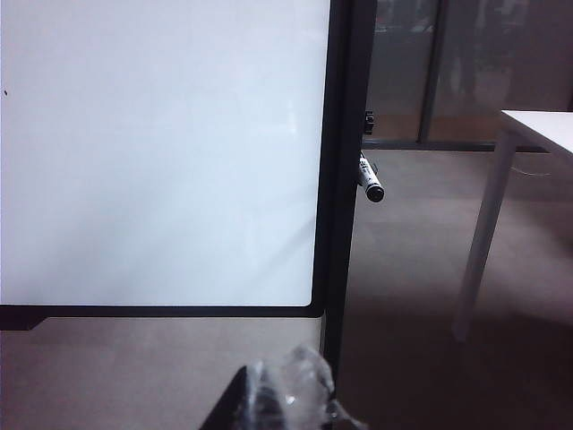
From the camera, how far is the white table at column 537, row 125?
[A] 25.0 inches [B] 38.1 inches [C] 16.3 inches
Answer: B
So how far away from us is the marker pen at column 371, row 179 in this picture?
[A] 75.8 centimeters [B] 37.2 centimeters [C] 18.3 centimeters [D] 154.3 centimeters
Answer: B
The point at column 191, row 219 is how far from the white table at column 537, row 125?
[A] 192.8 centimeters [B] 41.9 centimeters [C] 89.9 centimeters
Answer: C
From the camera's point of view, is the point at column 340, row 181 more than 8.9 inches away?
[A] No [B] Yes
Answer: B
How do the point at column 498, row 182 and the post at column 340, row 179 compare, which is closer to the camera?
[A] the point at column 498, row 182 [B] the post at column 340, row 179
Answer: B
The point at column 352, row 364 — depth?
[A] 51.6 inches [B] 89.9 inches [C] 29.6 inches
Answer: A
